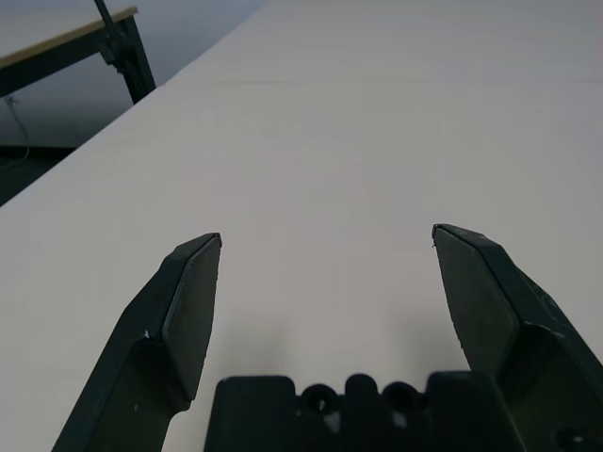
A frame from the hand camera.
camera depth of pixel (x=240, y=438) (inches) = 2.3
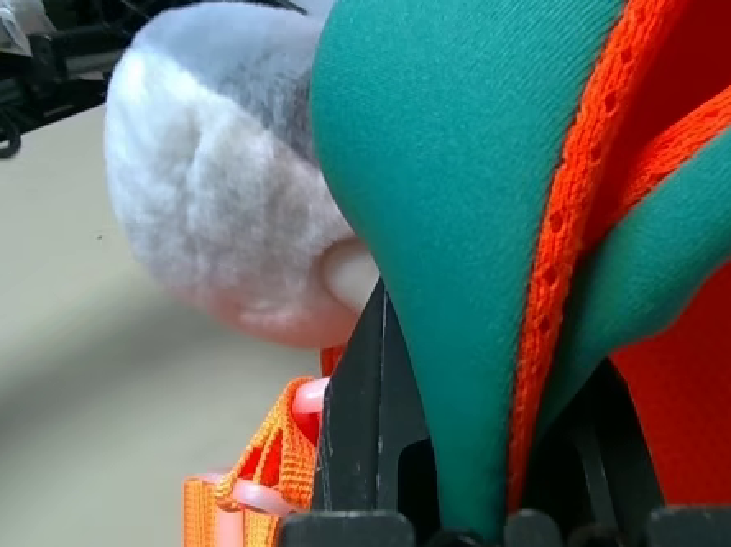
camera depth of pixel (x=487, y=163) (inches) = 2.6
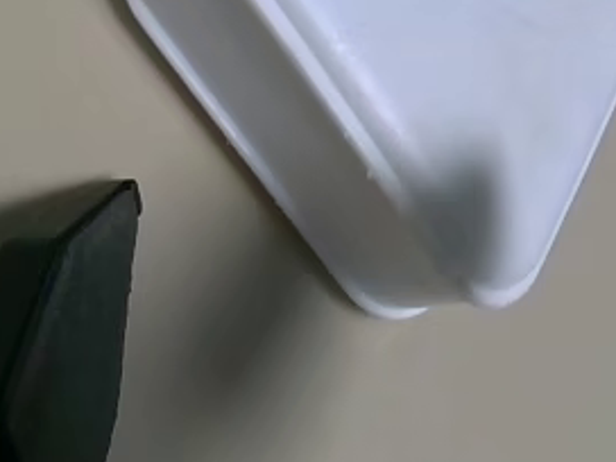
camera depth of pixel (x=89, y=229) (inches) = 4.2
